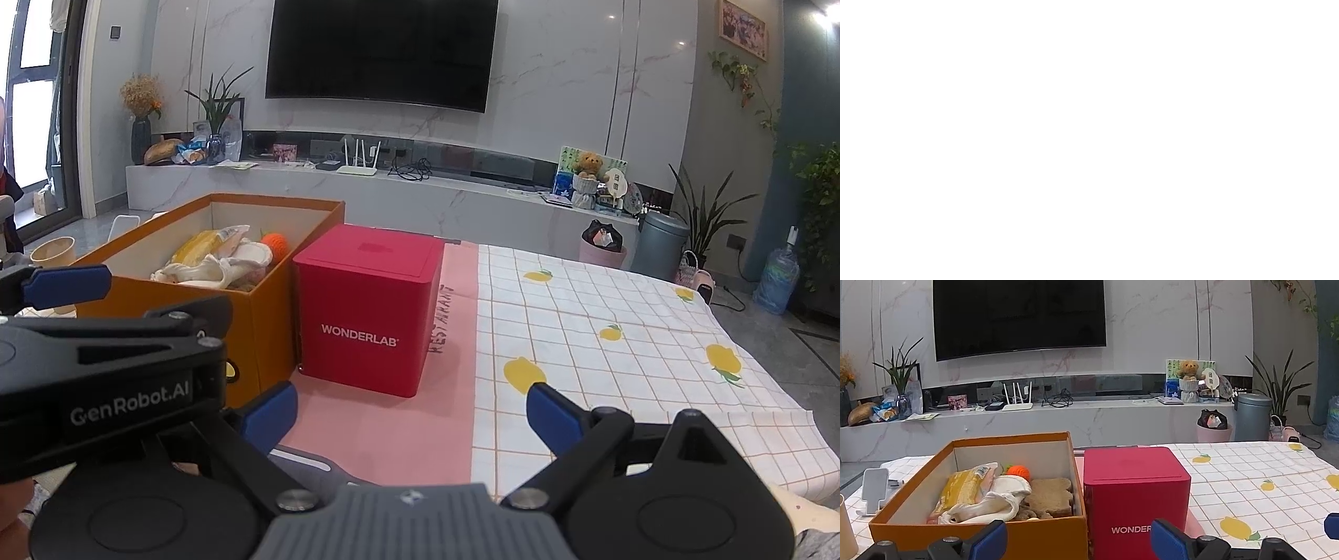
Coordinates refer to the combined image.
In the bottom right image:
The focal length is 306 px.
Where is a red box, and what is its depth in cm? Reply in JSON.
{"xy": [1137, 506], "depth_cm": 32.4}
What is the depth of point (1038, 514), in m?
0.402
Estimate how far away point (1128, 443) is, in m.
1.946
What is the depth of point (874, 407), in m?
1.949
